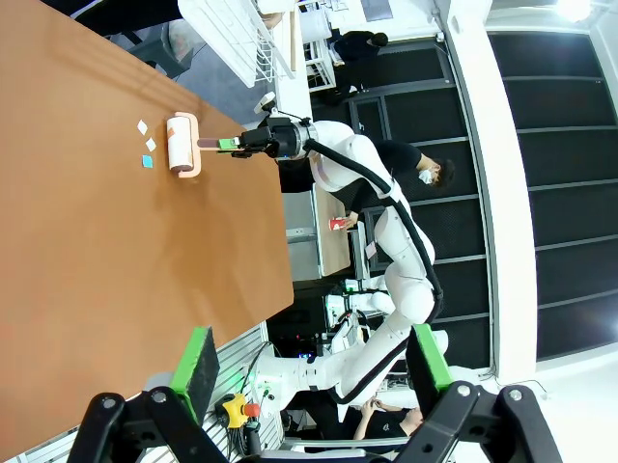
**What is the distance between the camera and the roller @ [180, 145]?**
62.4 cm

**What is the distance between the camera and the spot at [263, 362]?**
111.2 cm

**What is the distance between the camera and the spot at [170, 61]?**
129.9 cm

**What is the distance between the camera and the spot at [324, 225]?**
235.9 cm

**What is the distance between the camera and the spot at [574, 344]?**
333.7 cm

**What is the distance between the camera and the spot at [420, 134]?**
386.5 cm

